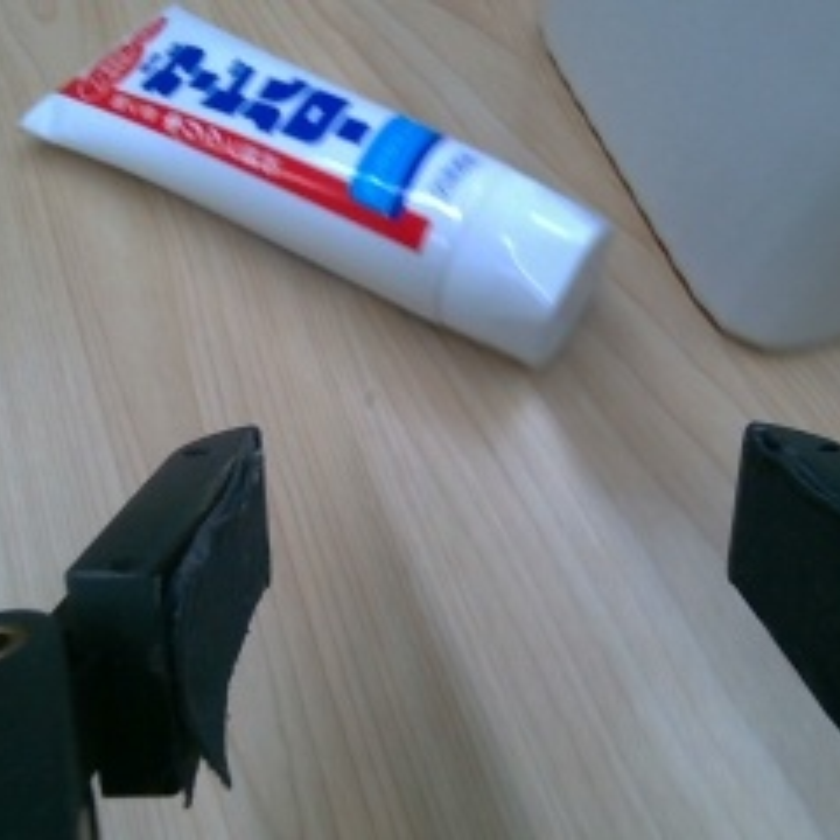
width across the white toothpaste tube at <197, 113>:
39 mm
